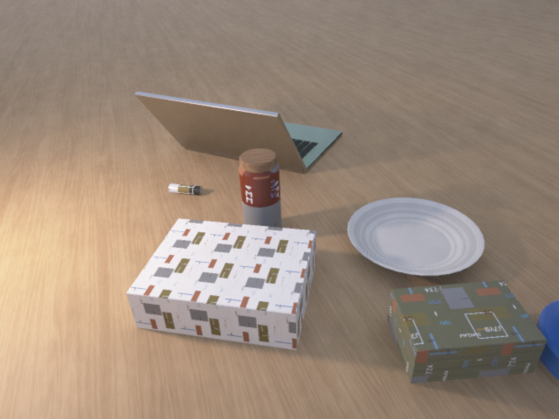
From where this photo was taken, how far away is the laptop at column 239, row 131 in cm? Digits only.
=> 86.0
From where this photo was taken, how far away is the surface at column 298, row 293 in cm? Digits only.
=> 54.5
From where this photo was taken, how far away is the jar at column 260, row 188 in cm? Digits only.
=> 67.9
